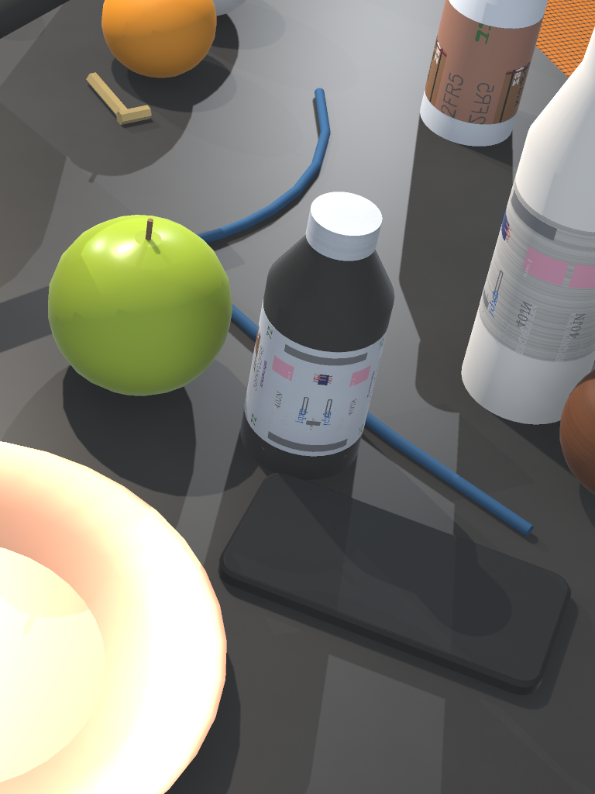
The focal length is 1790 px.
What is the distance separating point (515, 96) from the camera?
101.2 cm

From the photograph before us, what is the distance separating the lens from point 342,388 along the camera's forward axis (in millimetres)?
768

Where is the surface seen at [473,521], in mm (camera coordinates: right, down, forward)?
(79, 55, 799)

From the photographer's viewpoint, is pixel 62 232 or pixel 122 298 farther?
pixel 62 232

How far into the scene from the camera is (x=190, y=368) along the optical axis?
79.7cm

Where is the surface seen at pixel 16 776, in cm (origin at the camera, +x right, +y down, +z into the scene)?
(-10.3, 14.0, 65.9)

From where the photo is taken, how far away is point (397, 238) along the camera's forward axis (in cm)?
94.7

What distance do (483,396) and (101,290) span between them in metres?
0.196

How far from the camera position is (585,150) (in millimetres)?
757

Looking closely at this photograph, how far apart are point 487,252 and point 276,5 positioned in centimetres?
25.5

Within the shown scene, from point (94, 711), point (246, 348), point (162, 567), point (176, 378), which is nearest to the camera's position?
point (94, 711)

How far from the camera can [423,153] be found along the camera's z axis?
1011 mm

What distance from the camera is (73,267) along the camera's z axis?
31.00 inches

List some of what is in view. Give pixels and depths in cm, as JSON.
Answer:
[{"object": "hex key", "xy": [116, 103], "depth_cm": 98.9}]

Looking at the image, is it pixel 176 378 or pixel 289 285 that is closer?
pixel 289 285

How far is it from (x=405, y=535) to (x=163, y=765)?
170mm

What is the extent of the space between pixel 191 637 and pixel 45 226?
28.7 centimetres

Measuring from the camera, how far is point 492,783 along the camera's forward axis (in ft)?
2.277
